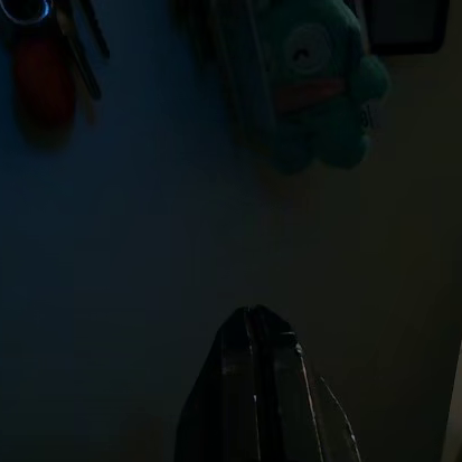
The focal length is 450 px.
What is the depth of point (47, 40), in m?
0.195
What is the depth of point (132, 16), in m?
0.221
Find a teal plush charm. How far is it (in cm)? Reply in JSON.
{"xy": [322, 75], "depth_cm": 23.8}
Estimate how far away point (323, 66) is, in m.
0.237
